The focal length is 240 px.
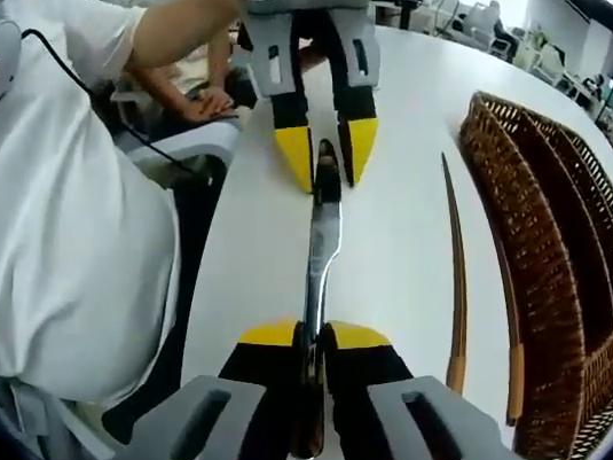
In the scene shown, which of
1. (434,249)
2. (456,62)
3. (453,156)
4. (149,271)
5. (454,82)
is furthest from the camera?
(456,62)

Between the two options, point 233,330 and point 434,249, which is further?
point 434,249

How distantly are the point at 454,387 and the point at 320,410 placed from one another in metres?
0.075

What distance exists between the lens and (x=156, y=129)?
0.646m

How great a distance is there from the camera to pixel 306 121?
0.139 metres

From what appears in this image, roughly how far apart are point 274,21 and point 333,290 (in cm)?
16.6

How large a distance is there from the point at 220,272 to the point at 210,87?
67.1 centimetres

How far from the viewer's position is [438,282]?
129 mm

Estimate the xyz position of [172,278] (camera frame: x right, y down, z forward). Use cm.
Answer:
(-15.6, 5.7, 24.9)

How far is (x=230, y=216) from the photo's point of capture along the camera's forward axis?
0.158m

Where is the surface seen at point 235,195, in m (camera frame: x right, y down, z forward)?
(-0.051, -0.024, 0.168)

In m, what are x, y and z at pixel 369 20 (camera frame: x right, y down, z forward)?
(0.040, -0.133, 0.107)

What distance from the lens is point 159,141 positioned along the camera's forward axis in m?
0.385

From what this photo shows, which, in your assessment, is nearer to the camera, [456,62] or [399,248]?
[399,248]

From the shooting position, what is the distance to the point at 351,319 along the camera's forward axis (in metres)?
0.122

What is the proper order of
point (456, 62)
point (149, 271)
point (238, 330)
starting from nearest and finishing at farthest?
point (238, 330), point (149, 271), point (456, 62)

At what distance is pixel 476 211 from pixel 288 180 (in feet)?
0.481

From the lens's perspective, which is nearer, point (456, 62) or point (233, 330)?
point (233, 330)

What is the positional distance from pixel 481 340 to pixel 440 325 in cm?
3.3

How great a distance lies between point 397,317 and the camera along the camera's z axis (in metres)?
0.121

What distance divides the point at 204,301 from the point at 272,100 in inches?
4.97

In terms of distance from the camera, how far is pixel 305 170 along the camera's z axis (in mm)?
154

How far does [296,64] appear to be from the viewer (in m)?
0.127
